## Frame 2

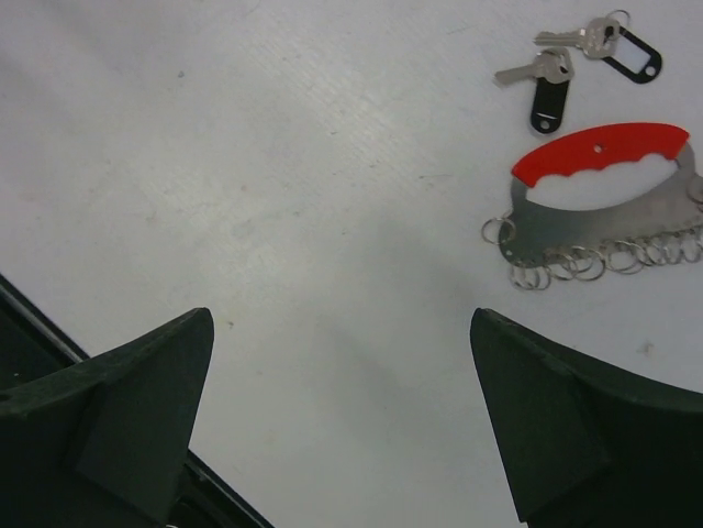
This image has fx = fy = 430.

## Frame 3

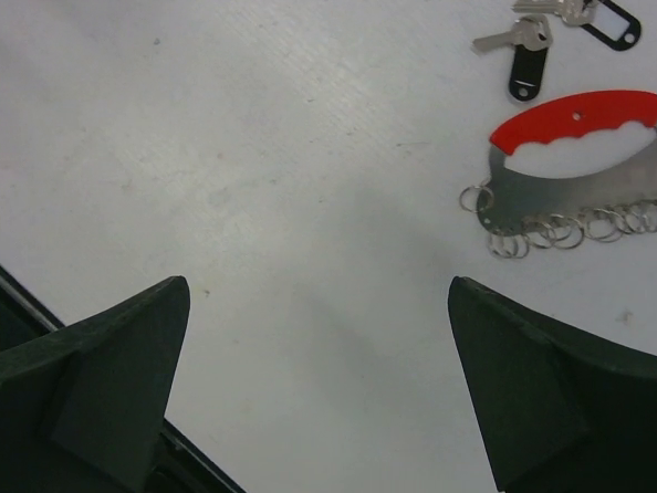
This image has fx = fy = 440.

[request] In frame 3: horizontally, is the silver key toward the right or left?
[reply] Right
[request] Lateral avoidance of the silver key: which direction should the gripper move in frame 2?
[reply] Left
